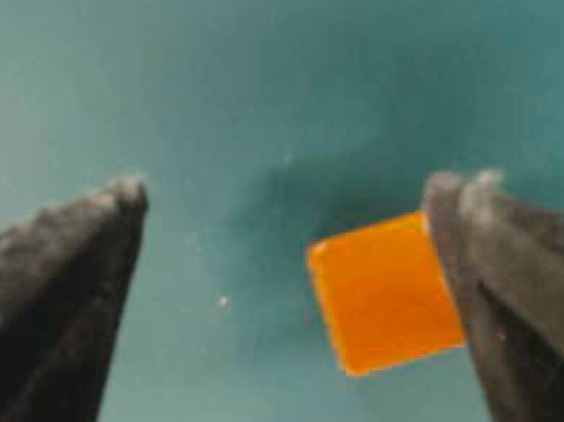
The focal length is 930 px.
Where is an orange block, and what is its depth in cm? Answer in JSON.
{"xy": [383, 292], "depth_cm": 15.4}
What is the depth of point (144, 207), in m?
0.165
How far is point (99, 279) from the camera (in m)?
0.132
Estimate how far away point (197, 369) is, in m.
0.176
